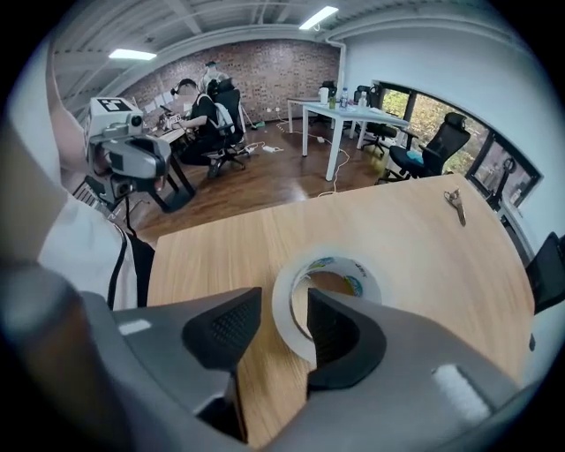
Q: How far away does pixel (180, 284) sit from the point where this was shot? Reply in plain English.
A: Pixel (180, 284) has a depth from the camera of 16.3 centimeters.
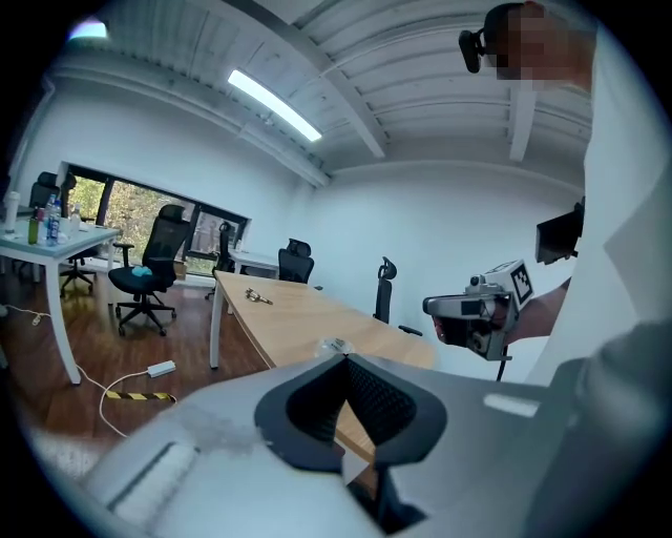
Q: How far away does the tape near (334, 344) sit from the point where this was shot? Reply in plain English.
A: The tape near (334, 344) has a depth from the camera of 46.1 centimeters.
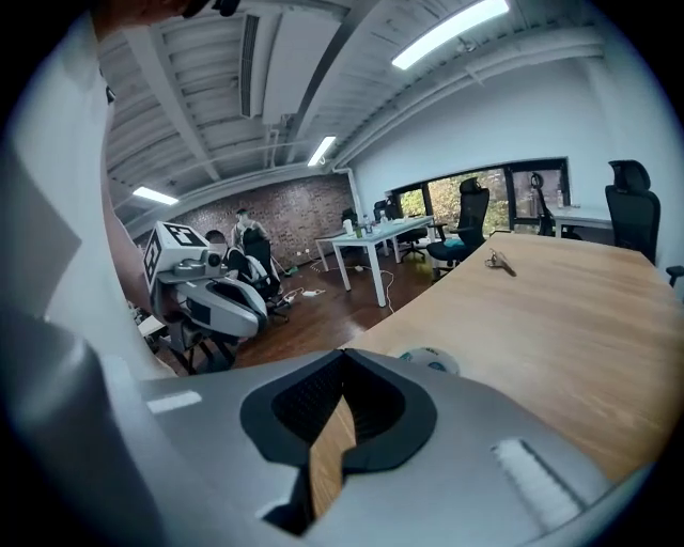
Q: How far away does the tape near (430, 360) sit from the point where this was shot? Reply in plain English.
A: The tape near (430, 360) has a depth from the camera of 19.2 centimeters.
